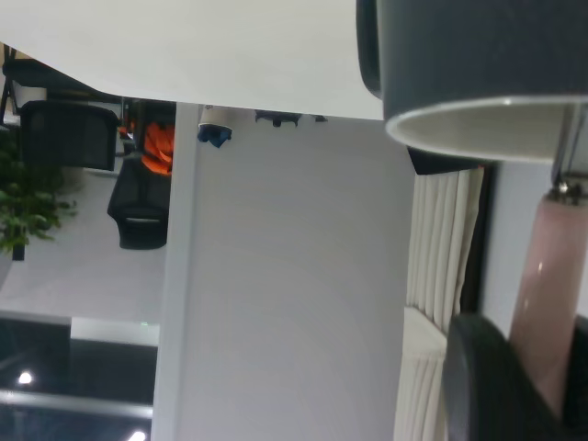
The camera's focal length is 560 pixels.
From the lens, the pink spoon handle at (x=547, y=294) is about 11.1 cm away.
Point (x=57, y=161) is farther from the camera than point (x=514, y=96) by 284.3 cm.
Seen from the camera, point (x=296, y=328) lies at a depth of 151.3 cm.
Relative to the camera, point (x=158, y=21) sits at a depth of 39.0 cm.
